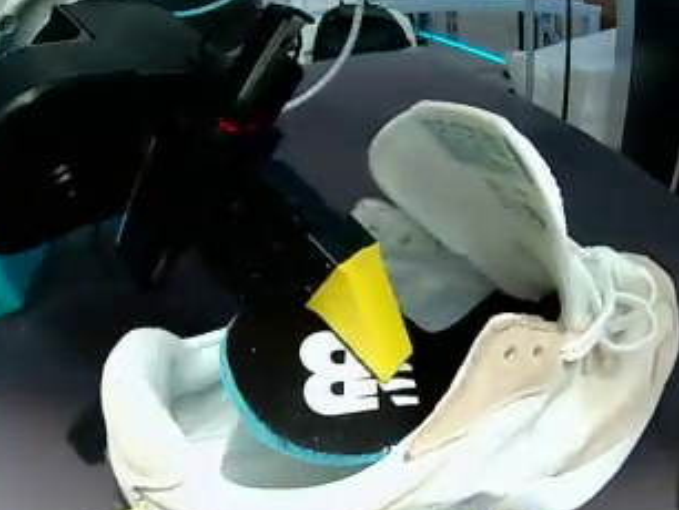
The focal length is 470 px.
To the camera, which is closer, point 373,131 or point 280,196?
point 280,196

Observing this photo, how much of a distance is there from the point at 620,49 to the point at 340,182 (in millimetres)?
1792

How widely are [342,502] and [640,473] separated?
0.169 m

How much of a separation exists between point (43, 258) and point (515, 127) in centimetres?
55.9

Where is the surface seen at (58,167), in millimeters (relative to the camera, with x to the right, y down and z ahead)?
(-82, -30, 121)

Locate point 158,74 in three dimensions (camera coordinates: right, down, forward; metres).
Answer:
(-0.054, -0.058, 0.131)

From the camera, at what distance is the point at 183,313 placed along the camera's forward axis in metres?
0.321

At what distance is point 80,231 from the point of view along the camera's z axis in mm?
458

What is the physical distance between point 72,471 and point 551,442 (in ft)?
0.820

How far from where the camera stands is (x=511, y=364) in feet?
0.410

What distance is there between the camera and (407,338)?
14.4 centimetres

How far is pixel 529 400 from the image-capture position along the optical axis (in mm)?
133

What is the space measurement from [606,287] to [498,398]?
0.071 meters

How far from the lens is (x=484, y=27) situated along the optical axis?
403.0cm

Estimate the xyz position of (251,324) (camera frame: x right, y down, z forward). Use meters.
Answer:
(-0.025, 0.020, 0.132)

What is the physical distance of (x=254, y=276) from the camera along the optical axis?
15.1 centimetres

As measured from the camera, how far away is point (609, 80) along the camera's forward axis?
1.634 m

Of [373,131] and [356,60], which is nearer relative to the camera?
[373,131]

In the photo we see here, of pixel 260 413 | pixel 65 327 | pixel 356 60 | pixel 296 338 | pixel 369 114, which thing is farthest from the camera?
pixel 356 60

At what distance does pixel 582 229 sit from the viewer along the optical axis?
0.354m

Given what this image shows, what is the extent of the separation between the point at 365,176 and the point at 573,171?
0.215 meters

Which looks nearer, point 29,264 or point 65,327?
point 65,327

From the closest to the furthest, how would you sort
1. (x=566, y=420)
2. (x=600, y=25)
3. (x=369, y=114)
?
(x=566, y=420) < (x=369, y=114) < (x=600, y=25)
